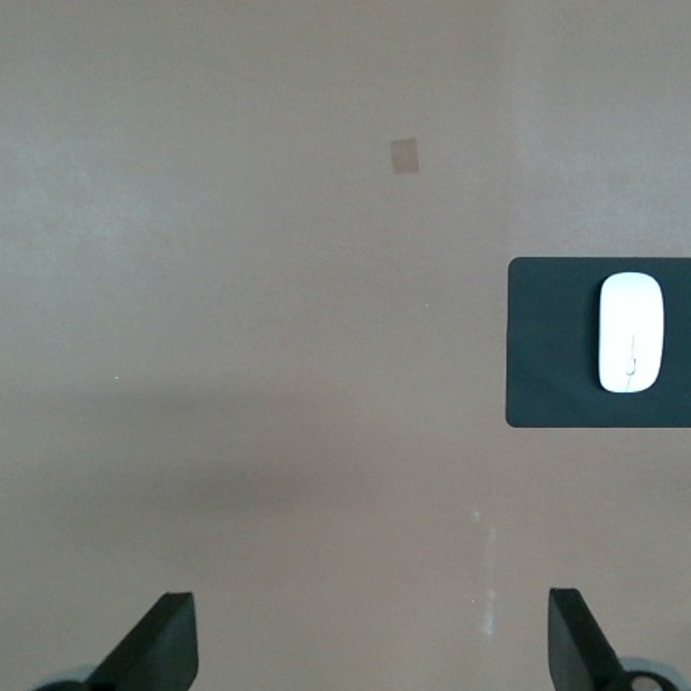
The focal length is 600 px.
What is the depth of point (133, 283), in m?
0.56
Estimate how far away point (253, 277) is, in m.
0.56
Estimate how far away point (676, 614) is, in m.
0.61
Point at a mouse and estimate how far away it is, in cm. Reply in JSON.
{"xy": [631, 300], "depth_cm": 55.2}
